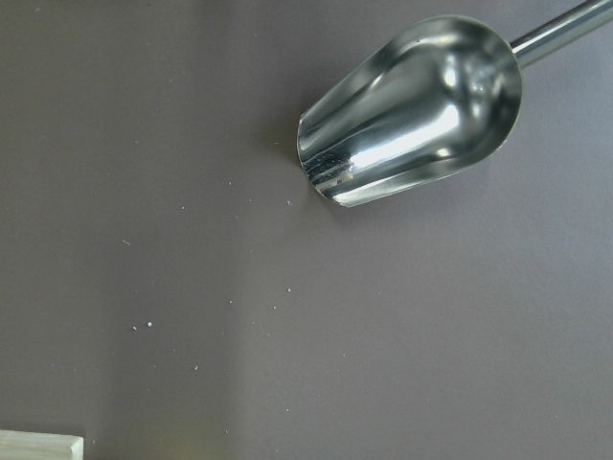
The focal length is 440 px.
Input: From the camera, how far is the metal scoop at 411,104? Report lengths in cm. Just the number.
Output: 29.8
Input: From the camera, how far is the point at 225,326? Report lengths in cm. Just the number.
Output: 32.2
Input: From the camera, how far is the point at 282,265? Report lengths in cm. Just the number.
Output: 32.2
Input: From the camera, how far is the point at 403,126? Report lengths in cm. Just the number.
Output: 30.0
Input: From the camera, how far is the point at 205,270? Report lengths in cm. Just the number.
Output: 32.0
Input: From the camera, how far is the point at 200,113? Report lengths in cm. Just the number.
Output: 31.7
